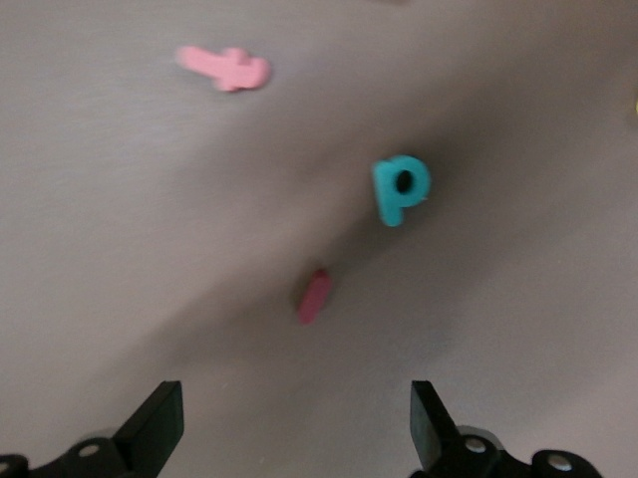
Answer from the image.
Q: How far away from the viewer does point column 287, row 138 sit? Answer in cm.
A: ~17.8 cm
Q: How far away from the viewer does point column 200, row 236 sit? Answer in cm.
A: ~18.6 cm
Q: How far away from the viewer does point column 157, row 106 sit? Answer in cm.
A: ~16.7 cm
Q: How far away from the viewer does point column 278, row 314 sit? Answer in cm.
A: ~20.4 cm
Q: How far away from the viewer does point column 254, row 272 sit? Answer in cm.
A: ~19.5 cm
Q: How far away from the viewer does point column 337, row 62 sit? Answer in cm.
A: ~17.0 cm
